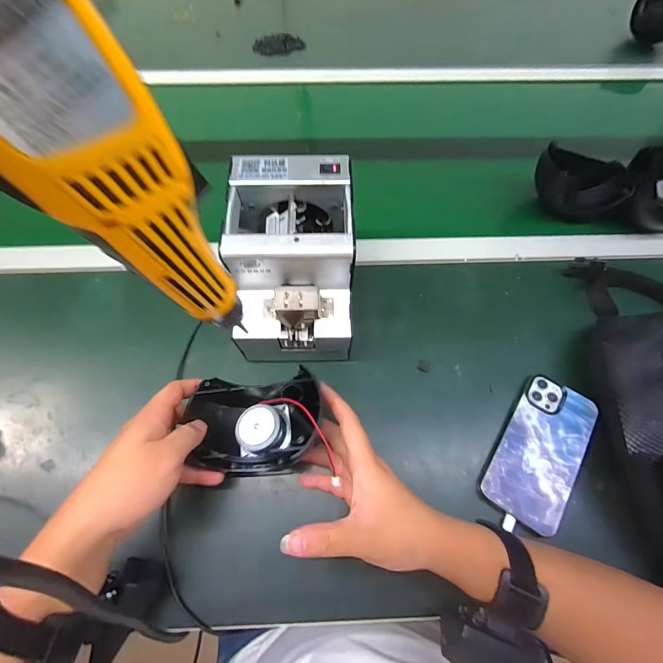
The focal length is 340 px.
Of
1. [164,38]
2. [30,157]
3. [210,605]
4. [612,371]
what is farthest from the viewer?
[164,38]

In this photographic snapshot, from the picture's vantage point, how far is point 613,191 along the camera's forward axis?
0.48 meters

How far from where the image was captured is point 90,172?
9.0 centimetres

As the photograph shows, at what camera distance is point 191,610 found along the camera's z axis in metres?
0.32

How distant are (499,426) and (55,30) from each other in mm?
431

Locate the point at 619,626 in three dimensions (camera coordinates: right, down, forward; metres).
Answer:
(0.213, 0.219, 0.254)

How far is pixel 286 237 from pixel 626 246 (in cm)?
53.0

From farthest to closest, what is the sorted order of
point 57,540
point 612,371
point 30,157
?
point 612,371 > point 57,540 > point 30,157

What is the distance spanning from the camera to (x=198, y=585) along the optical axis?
1.066 feet

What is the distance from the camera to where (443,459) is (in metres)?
0.38

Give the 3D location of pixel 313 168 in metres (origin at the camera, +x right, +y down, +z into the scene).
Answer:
(-0.018, -0.166, 0.348)

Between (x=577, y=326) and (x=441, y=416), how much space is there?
0.712 ft

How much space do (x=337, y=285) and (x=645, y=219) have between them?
18.29 inches

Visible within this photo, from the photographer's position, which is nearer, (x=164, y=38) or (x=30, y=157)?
(x=30, y=157)

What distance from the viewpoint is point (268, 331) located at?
352mm

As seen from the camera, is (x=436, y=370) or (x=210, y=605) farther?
(x=436, y=370)

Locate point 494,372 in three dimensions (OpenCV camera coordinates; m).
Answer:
(0.197, 0.050, 0.415)

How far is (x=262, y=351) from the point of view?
402 mm

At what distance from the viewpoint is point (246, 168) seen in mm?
347

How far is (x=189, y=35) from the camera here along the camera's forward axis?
29.46 inches

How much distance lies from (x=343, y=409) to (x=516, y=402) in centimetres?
21.1

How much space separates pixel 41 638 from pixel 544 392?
1.610 feet

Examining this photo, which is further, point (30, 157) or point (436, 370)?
point (436, 370)
